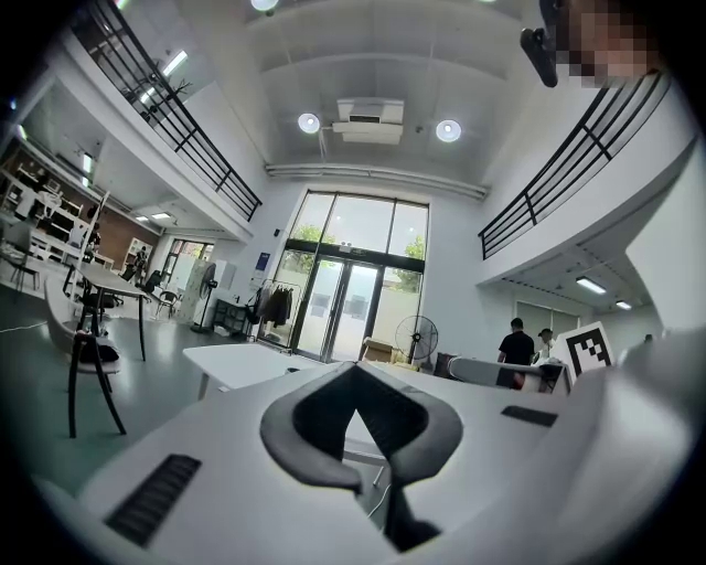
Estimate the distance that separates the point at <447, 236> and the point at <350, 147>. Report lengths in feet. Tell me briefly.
From the point at <447, 236> to the point at <350, 147> it is 12.1 feet.

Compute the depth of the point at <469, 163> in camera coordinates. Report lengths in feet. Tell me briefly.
The point at <469, 163> lies at roughly 11.2 feet from the camera.

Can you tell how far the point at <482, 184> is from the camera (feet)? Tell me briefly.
The z-distance from the camera to the point at <482, 184> is 11.0 feet.

